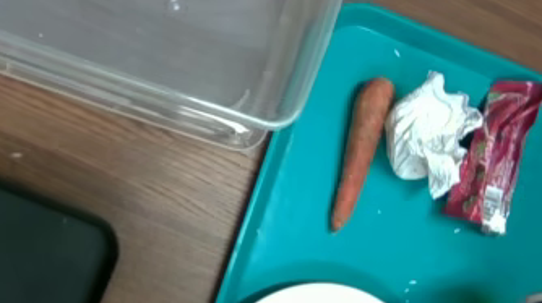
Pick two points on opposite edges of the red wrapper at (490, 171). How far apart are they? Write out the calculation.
Real size ~ 12.4 cm
Edges: (474, 221), (520, 81)
Size in pixels = sqrt((520 - 474)**2 + (221 - 81)**2) = 147 px
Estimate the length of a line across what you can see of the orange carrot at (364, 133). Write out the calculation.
Real size ~ 12.3 cm
Edges: (337, 230), (380, 79)
Size in pixels = sqrt((380 - 337)**2 + (230 - 79)**2) = 157 px
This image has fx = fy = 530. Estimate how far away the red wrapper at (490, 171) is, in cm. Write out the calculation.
Depth = focal length * real size / size in pixels = 530 * 12.4 / 147 = 44.7 cm
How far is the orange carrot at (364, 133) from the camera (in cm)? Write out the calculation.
Depth = focal length * real size / size in pixels = 530 * 12.3 / 157 = 41.5 cm
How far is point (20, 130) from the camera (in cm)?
39.6
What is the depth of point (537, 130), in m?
0.46
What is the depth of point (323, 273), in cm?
42.3
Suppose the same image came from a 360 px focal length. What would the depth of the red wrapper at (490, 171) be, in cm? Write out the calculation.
Depth = focal length * real size / size in pixels = 360 * 12.4 / 147 = 30.4 cm
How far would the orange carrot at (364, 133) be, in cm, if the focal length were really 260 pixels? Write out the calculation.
Depth = focal length * real size / size in pixels = 260 * 12.3 / 157 = 20.4 cm
